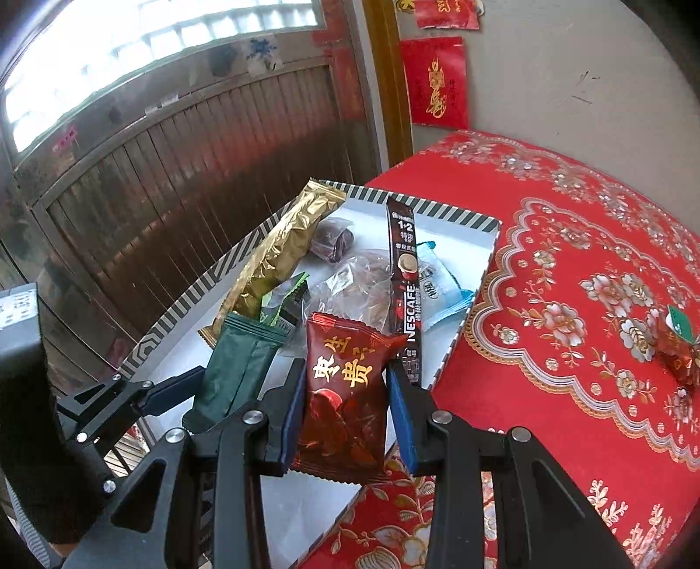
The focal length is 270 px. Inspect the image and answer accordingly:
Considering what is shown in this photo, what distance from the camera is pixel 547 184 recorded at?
32.4 cm

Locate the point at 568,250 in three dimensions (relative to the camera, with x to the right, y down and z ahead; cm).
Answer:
(25.3, -5.2, 22.8)

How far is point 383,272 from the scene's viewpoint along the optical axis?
0.628 ft

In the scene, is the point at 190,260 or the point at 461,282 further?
the point at 190,260

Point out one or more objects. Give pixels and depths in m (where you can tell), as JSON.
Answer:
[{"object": "red flowered tablecloth", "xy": [569, 263], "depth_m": 0.216}, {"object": "dark red packet", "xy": [346, 394], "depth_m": 0.099}, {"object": "loose wrapped candy", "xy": [678, 350]}, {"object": "Nescafe stick", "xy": [405, 280], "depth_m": 0.182}]

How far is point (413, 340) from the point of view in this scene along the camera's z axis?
17.2cm

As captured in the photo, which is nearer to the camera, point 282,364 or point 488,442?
point 488,442

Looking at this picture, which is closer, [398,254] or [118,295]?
[398,254]

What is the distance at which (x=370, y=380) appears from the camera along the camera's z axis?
0.341ft

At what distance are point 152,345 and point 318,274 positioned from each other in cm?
18.3

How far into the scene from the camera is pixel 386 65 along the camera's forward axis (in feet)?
1.605

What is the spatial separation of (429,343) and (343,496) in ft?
0.400

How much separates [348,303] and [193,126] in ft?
1.304

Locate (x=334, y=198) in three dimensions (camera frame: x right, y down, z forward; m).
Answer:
(-0.011, -0.090, 0.238)

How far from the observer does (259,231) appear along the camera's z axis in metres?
0.277

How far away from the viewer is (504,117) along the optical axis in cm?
45.7

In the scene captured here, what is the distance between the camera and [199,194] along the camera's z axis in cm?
38.8

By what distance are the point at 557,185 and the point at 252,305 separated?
0.482 meters
